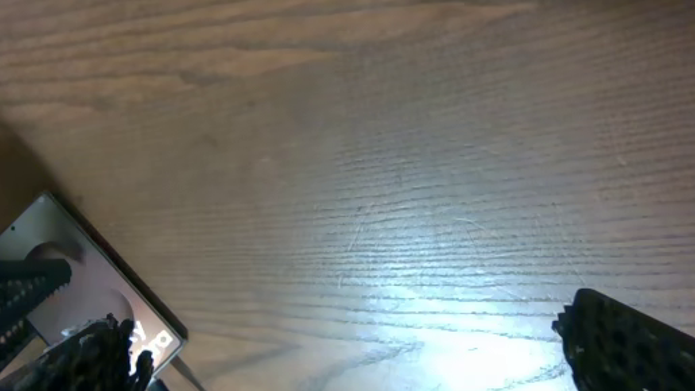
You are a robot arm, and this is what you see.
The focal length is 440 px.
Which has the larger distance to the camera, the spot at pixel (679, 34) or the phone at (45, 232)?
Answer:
The phone at (45, 232) sits farther back.
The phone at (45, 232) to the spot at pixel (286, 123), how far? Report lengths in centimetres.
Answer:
About 22.0 cm apart.
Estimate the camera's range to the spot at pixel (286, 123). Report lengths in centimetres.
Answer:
Depth: 26.1 cm.
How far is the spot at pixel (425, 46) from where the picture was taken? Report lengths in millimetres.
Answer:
Roughly 228 mm.
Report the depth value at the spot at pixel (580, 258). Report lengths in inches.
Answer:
The camera is 9.0 in from the spot at pixel (580, 258).
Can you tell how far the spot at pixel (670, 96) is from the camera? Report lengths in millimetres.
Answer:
Somewhere near 202 mm.
